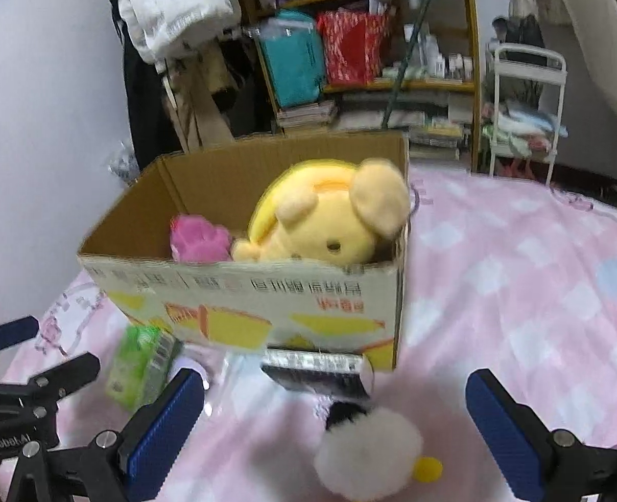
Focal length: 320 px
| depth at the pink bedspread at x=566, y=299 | 20.2 cm |
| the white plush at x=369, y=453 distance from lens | 13.4 cm |
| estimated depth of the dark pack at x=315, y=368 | 17.6 cm |
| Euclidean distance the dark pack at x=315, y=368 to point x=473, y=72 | 96.0 cm |
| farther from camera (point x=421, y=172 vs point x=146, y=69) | Point x=146, y=69 |
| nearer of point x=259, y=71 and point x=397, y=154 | Point x=397, y=154 |
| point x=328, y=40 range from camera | 82.2 cm |
